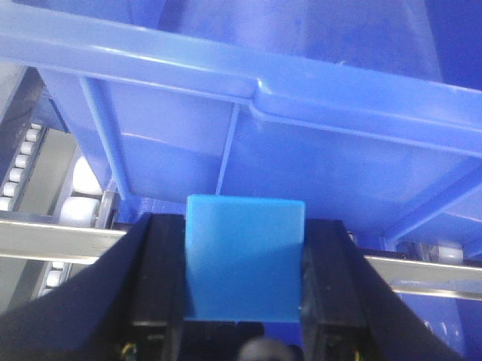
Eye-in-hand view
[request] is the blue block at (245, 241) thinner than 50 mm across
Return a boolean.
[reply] True
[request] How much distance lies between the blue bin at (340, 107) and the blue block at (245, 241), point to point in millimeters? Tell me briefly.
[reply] I get 69 mm.
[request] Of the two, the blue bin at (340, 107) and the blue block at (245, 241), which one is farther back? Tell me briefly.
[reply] The blue bin is the farther one.
